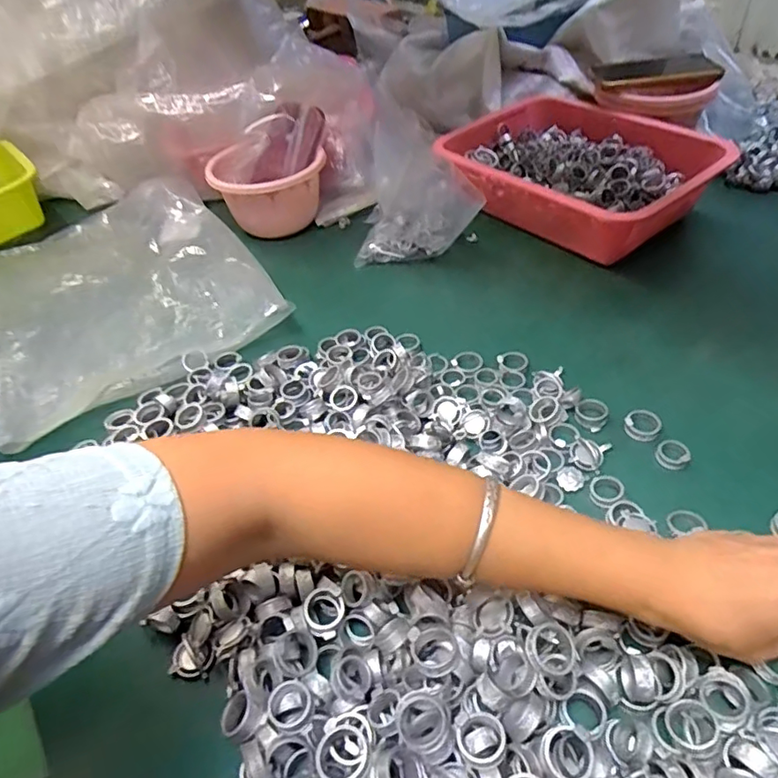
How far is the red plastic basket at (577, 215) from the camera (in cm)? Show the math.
Endpoints: (437, 138), (691, 210)
Real span ~ 33.1 cm
Span in pixels = sqrt((691 - 437)**2 + (210 - 138)**2) = 264 px
Focal length ~ 560 px
Distance = focal length * real span / span in pixels = 560 * 33.1 / 264 = 70.2 cm
